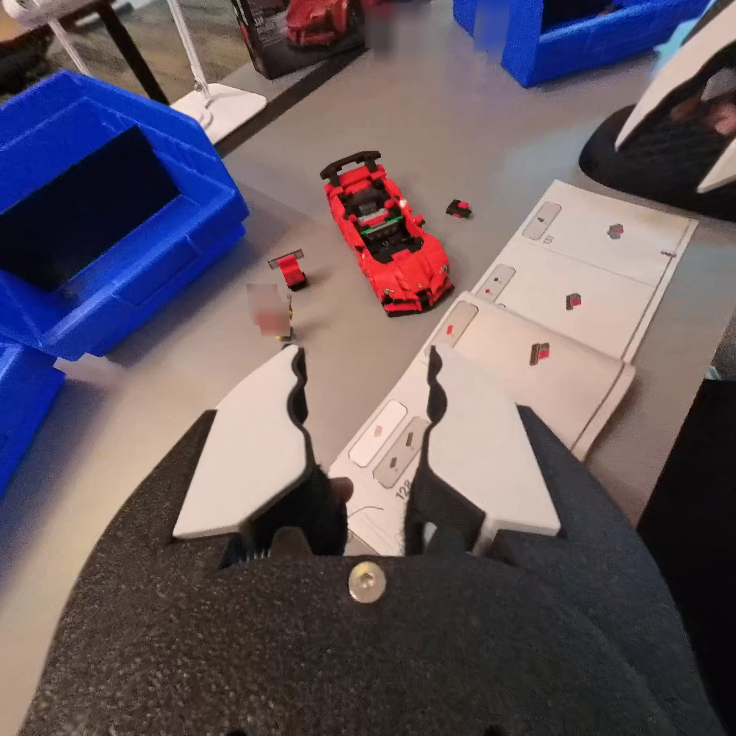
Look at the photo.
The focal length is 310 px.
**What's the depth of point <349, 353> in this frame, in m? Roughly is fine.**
0.26

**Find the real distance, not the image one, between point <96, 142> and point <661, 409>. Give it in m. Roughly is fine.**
0.65

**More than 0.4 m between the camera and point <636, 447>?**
No.

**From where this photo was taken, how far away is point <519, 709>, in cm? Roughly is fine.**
4

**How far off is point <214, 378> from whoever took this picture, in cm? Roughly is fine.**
27

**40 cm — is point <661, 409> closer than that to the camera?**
Yes.

